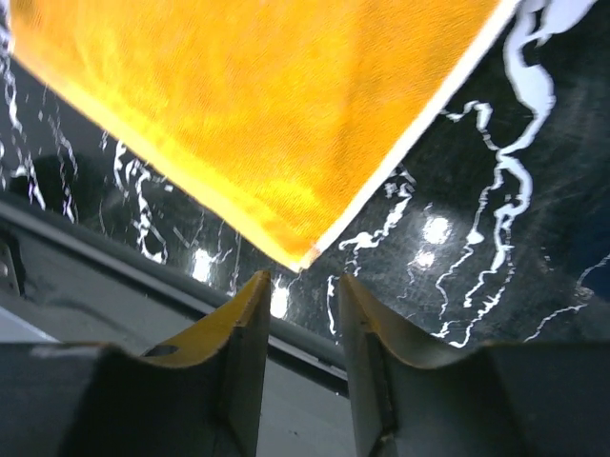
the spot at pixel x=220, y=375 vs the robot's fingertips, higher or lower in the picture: Lower.
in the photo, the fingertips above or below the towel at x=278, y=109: Below.
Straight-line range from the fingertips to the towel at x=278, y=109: 4 inches.
